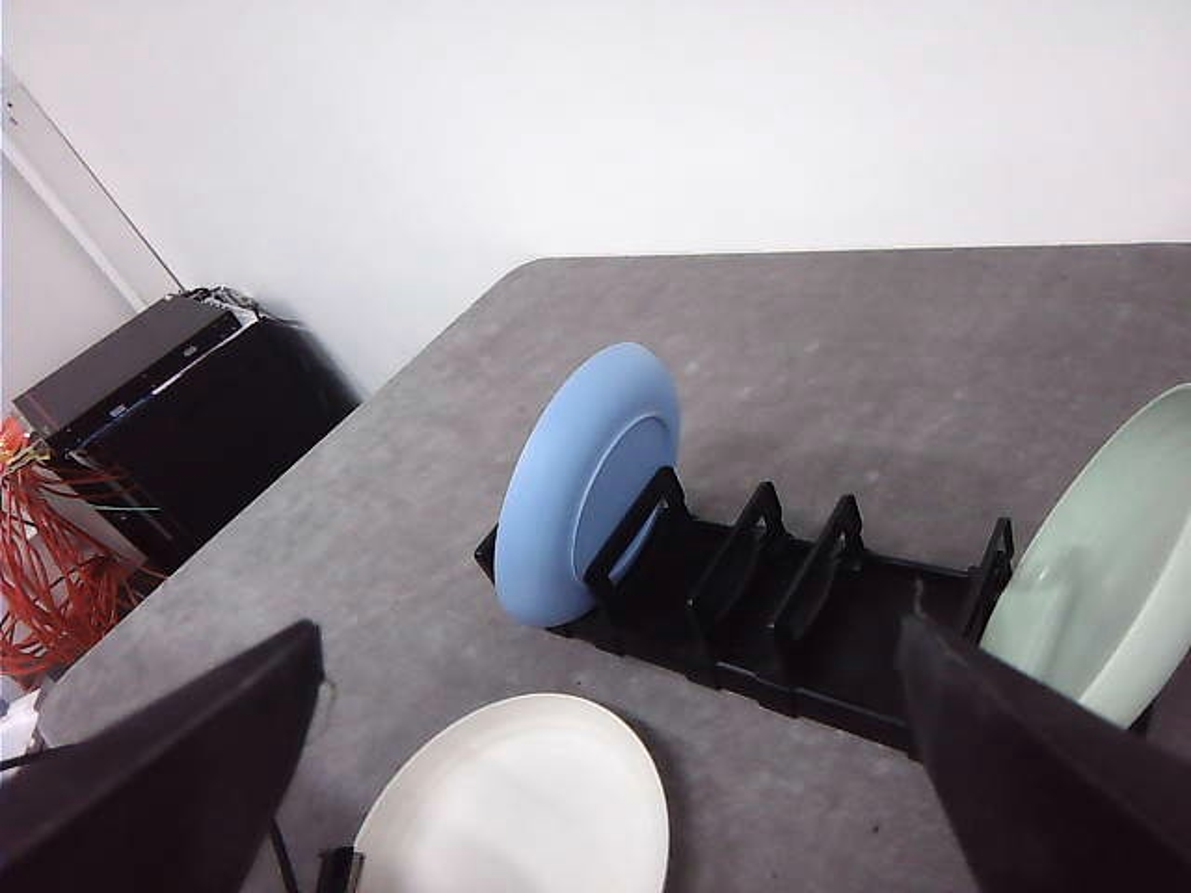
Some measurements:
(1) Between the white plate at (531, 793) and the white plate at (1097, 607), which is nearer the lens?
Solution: The white plate at (1097, 607).
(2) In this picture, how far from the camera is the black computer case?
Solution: Approx. 1695 millimeters.
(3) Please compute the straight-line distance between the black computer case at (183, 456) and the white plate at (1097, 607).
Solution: Approx. 1684 millimeters.
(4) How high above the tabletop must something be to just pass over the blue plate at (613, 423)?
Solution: Approx. 186 millimeters.
